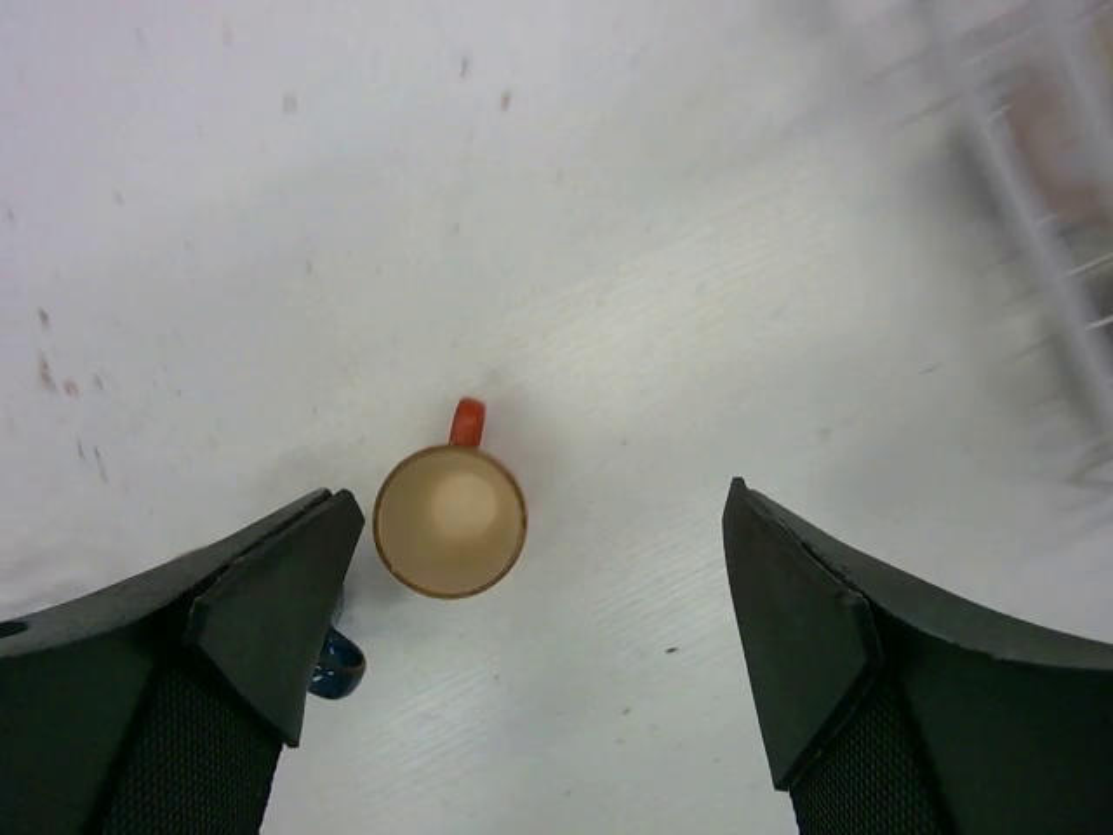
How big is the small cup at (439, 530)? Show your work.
True span ≈ 6.5 cm
Edge pixels: (395, 576), (503, 466)
Span in pixels = √((503 - 395)² + (576 - 466)²) = 154 px
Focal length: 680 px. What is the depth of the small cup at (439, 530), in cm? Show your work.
Depth = focal length × true span / span in pixels = 680 × 6.5 / 154 = 28.7 cm
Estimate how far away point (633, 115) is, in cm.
33.7
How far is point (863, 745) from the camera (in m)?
0.088
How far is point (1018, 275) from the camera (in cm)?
33.8
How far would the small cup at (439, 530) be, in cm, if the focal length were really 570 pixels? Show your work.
Depth = focal length × true span / span in pixels = 570 × 6.5 / 154 = 24.1 cm
